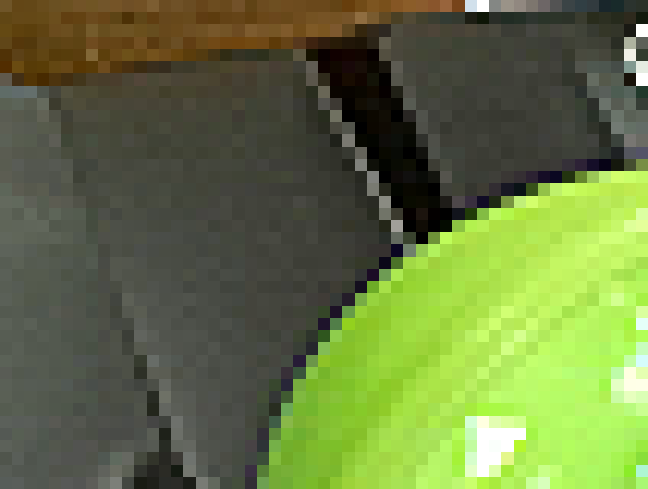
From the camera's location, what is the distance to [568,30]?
70.7 cm

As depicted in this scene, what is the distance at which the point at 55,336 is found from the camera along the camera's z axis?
0.476 meters

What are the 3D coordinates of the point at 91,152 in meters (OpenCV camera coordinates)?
(-0.123, -0.049, 0.584)

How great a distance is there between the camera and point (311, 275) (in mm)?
595

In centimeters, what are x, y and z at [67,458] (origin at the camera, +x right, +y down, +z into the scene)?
(-10.6, 9.0, 46.0)

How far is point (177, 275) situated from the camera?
562 millimetres

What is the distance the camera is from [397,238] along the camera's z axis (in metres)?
0.628

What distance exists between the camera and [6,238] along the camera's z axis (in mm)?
482

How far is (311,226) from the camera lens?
61.2 cm

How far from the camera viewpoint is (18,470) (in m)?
0.449

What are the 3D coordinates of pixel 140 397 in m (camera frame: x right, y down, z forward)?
(-0.080, 0.067, 0.484)

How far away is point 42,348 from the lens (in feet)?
1.547

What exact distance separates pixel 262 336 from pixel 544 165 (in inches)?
7.55
